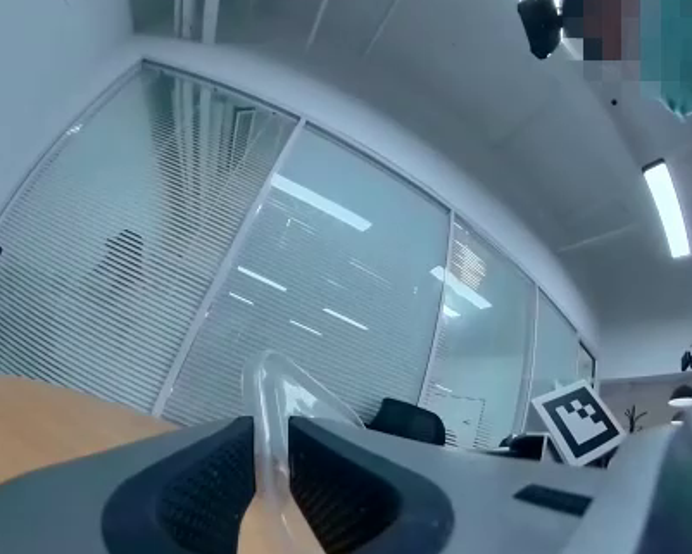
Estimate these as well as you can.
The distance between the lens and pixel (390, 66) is 2.094 m.
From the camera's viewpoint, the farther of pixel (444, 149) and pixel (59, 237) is pixel (444, 149).
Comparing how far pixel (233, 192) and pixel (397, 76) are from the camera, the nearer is pixel (233, 192).
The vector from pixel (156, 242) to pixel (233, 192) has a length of 0.441 m.
